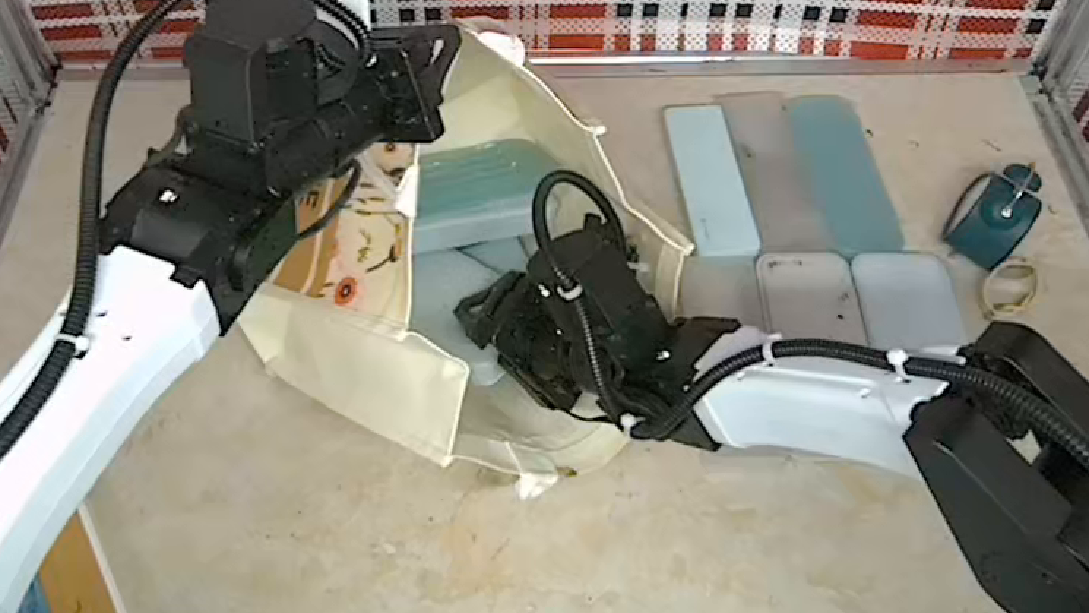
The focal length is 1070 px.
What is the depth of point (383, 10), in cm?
125.2
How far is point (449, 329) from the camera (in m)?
0.912
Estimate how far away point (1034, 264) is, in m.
1.033
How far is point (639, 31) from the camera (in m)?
1.276
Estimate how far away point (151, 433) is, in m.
0.951
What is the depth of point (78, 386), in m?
0.476
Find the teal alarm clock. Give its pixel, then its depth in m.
(993, 215), 1.000 m
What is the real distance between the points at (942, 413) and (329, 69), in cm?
38.7
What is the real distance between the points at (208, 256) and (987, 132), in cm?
94.1
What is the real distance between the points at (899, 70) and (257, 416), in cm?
84.2
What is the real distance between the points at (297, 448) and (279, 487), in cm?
3.5
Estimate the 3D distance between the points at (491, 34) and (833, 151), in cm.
55.5
